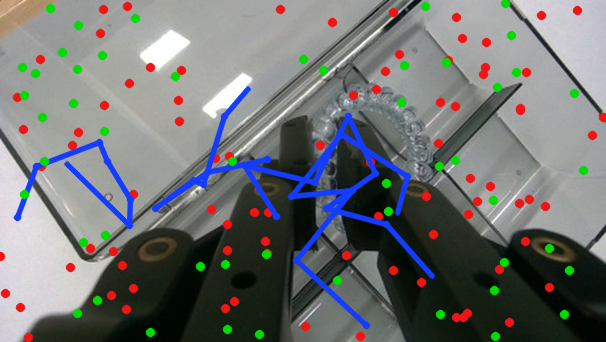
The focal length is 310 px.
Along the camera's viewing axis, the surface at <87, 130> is 13.7 cm out.
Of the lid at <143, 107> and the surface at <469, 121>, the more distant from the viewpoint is the surface at <469, 121>.
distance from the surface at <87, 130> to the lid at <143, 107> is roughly 2.6 cm
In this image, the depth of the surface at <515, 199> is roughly 17.0 cm.
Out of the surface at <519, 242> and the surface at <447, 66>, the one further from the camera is the surface at <447, 66>.
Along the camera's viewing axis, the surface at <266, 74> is 15.1 cm out.
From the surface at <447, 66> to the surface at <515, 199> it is 8.2 cm.
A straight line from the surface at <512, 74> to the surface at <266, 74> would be 11.8 cm long.
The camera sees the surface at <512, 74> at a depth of 14.7 cm.
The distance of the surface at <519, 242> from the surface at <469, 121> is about 11.4 cm.
